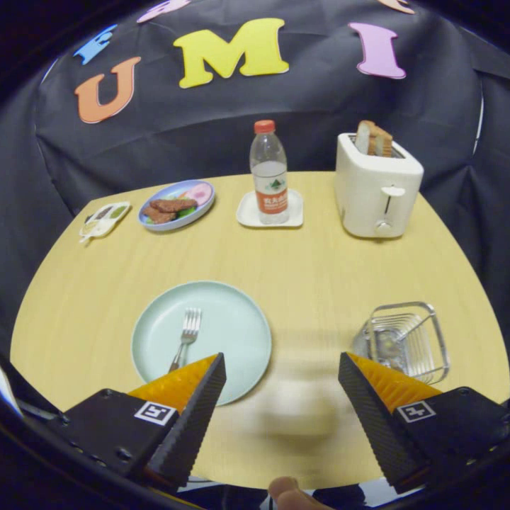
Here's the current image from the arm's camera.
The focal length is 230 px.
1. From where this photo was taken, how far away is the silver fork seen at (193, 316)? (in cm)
31.0 centimetres
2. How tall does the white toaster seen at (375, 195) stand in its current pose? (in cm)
17.2 centimetres
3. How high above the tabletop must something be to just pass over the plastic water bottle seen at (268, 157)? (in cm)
22.9 centimetres
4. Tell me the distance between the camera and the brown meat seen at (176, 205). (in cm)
48.4 centimetres
